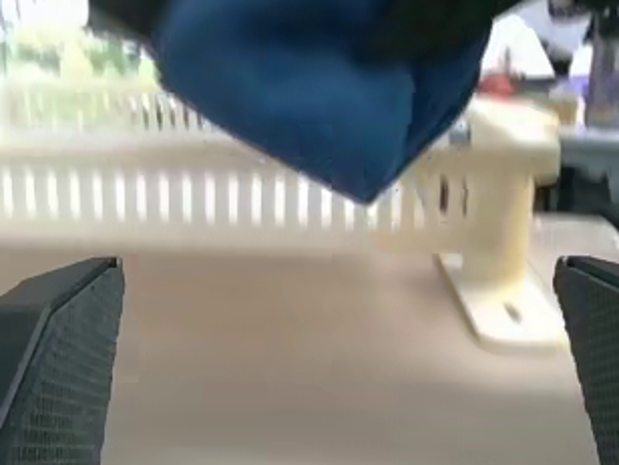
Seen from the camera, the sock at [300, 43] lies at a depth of 10.2 inches.
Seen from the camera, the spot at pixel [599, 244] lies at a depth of 20.2 inches.
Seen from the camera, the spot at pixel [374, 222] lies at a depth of 13.0 inches.
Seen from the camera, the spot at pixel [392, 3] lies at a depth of 10.3 inches.
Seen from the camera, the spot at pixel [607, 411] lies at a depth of 3.6 inches.
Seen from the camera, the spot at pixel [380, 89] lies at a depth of 10.5 inches.
